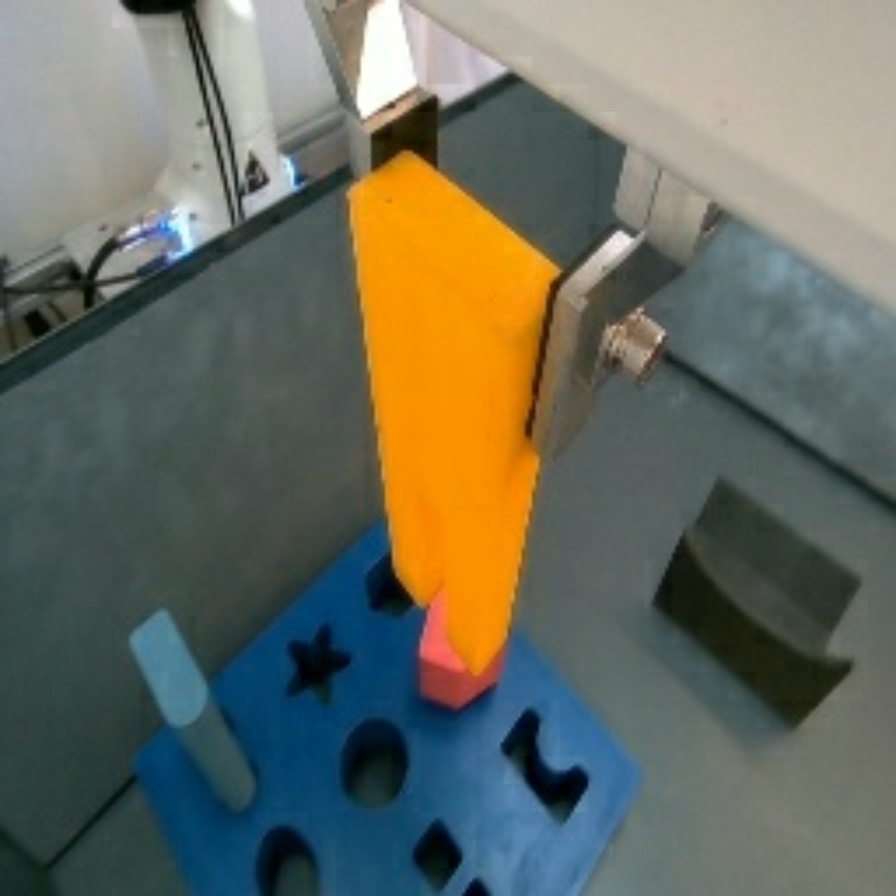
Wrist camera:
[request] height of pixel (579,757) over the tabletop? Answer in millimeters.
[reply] 50 mm
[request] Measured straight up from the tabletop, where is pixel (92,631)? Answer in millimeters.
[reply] 67 mm
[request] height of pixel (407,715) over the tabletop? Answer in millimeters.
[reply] 50 mm
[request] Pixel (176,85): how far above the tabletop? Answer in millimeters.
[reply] 198 mm
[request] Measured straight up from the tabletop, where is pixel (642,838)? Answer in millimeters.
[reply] 0 mm
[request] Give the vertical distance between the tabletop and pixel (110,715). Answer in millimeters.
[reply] 34 mm
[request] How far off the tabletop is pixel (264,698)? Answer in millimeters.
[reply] 51 mm
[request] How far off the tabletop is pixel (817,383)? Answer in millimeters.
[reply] 41 mm
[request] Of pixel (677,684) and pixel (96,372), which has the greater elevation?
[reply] pixel (96,372)
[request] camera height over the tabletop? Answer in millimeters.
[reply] 402 mm
